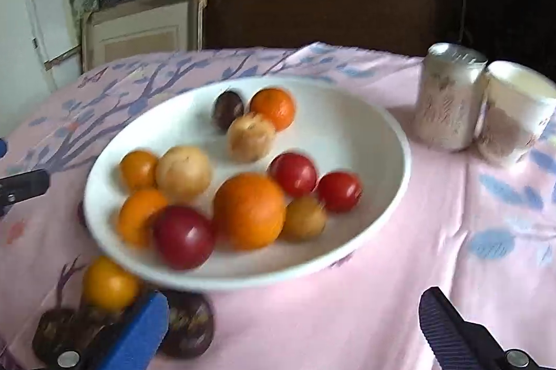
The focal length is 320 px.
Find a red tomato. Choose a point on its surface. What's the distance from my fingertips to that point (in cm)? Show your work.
Where the fingertips would meet: at (297, 291), depth ≈ 12.9 cm
Red tomato: at (291, 169), depth ≈ 21.3 cm
Forward = object depth - fingertip depth = 21.3 - 12.9 = 8.4 cm
Right of the fingertips ≈ -0.3 cm
Down from the fingertips ≈ -5.8 cm
Straight-line distance = √(forward² + right² + down²) = √(8.4² + (-0.3)² + (-5.8)²) = 10.2 cm
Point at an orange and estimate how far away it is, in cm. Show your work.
Position in the image: (250, 207)
Edges: (247, 172), (251, 249)
Span in the image = √((251 - 247)² + (249 - 172)²) = 77 px
Real span ≈ 4.5 cm
Depth = focal length · real span / span in the image = 320 · 4.5 / 77 = 18.7 cm
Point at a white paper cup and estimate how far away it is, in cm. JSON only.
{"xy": [522, 98], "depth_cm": 20.3}
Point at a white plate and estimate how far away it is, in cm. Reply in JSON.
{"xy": [343, 131], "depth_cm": 29.0}
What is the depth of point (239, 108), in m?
0.29
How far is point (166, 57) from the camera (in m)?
0.53
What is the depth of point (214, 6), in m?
0.98
